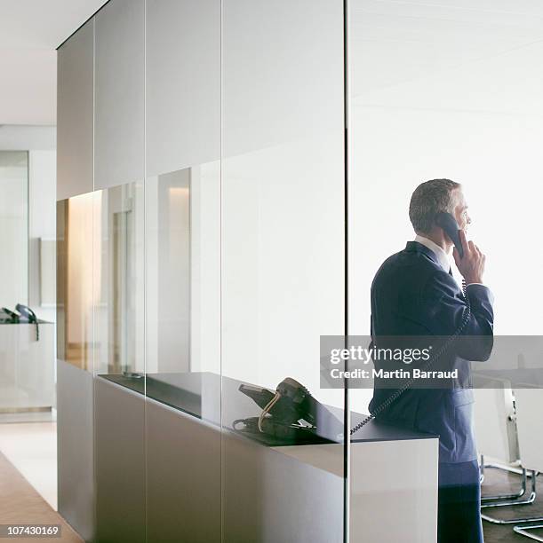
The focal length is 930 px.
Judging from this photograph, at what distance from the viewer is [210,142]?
3.31 metres

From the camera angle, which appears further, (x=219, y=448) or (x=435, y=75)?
(x=219, y=448)

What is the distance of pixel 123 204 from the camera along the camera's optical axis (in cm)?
427

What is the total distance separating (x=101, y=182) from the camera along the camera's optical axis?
459cm

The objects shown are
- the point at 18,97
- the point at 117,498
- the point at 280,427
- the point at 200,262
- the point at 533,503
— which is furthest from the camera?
the point at 18,97

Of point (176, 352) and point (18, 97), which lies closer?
point (176, 352)

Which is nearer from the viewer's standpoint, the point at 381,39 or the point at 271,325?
the point at 381,39

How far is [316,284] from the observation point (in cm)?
254

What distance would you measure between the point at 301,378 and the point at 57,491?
3.38 metres

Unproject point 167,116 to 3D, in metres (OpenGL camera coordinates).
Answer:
(-0.42, 0.62, -3.74)

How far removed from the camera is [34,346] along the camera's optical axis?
8.98 meters

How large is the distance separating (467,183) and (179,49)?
5.91ft

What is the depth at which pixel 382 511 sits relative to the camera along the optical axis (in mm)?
2371

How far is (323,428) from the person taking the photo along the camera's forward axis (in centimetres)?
255

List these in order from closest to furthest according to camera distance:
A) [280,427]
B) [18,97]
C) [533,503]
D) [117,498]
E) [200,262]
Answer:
[533,503] < [280,427] < [200,262] < [117,498] < [18,97]

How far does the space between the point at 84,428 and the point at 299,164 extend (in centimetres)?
269

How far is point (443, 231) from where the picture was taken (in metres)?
2.20

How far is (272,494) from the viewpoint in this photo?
2.84 meters

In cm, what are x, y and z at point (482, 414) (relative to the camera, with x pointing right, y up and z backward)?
(48, -33, -214)

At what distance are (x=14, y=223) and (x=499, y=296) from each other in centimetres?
792

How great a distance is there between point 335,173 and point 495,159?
0.48m

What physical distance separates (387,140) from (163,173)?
1.66 m

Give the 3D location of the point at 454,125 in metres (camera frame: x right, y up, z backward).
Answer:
(0.43, 0.34, -2.17)
